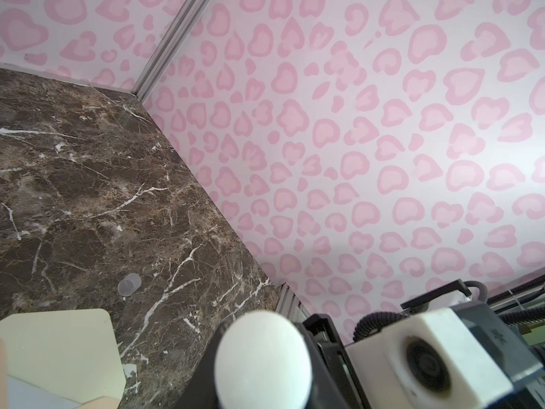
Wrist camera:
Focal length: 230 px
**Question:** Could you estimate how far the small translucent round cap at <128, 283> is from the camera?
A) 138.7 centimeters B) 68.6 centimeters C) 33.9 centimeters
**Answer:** C

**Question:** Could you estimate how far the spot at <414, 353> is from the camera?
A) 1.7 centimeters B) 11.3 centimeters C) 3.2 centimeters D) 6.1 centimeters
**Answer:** B

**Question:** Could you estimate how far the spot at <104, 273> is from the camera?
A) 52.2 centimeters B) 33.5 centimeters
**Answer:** B

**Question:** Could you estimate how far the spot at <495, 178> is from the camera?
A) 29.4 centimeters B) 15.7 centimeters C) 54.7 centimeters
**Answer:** C

